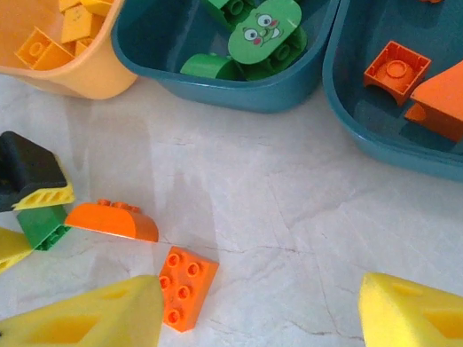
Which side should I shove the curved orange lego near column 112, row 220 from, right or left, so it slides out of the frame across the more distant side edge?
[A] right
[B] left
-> B
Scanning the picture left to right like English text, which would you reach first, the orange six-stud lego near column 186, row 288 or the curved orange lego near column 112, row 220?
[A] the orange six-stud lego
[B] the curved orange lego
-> B
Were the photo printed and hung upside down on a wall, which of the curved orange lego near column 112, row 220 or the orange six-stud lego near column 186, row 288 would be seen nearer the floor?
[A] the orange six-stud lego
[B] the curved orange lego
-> B
